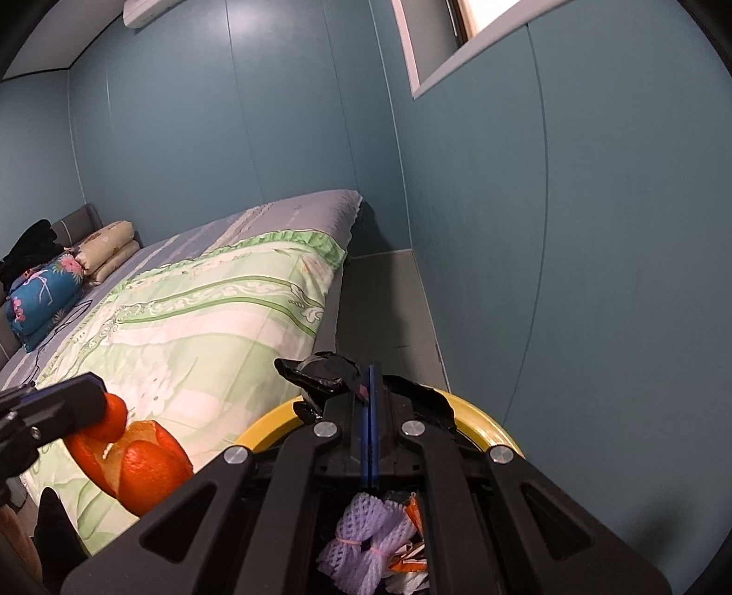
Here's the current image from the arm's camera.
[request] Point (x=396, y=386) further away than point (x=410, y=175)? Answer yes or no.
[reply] no
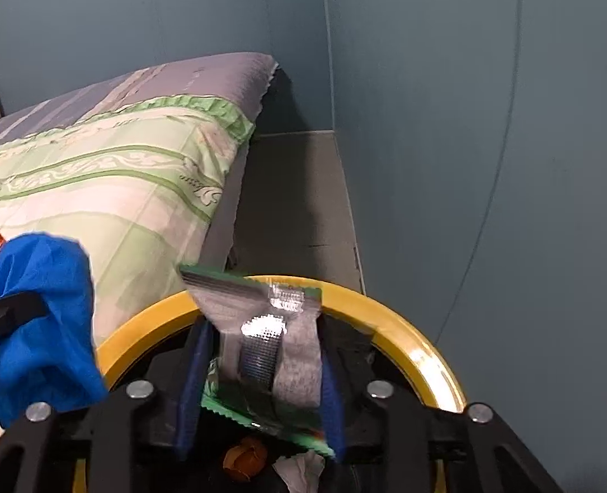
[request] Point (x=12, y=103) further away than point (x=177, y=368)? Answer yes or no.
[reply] yes
